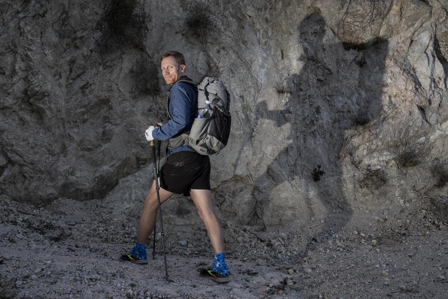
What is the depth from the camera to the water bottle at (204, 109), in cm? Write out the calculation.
Edge pixels: (205, 100), (205, 118)
Physical span across the view ≈ 19.1 cm
Span in pixels = 118 − 100 = 18 px
Focal length ≈ 340 px
Depth = focal length × physical span / span in pixels = 340 × 19.1 / 18 = 360.8 cm
